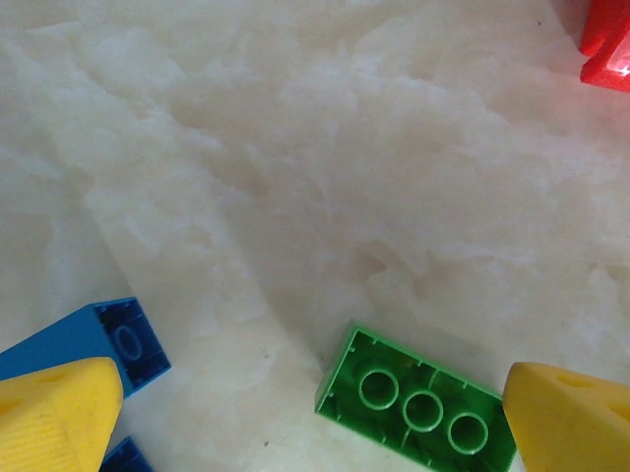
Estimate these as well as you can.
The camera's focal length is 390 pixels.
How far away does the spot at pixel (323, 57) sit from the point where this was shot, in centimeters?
15.7cm
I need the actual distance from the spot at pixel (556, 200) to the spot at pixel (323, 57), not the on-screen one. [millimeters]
109mm
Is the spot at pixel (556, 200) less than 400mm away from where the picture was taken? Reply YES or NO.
YES
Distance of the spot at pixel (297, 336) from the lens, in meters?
0.149m
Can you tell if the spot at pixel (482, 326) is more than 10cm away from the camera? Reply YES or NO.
YES
